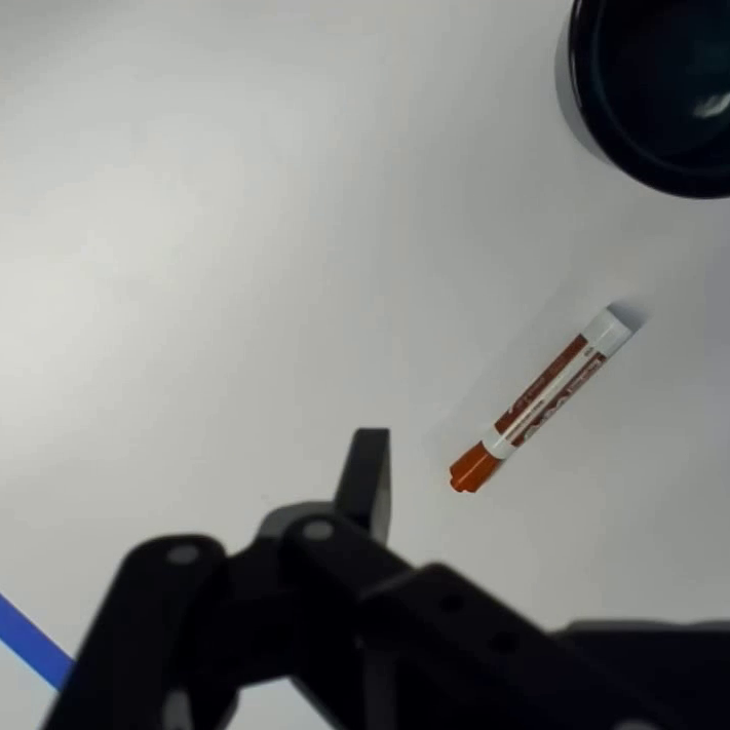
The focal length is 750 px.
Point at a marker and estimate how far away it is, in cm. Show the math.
Position in the image: (603, 337)
Opposite edges: (454, 488), (619, 319)
Apparent span = √((619 - 454)² + (488 - 319)²) = 236 px
Physical span ≈ 12.3 cm
Depth = focal length · physical span / apparent span = 750 · 12.3 / 236 = 39.1 cm
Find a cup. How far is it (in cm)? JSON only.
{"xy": [708, 85], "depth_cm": 32.4}
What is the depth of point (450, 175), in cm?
36.1
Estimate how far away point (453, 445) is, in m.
0.40
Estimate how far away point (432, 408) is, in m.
0.40
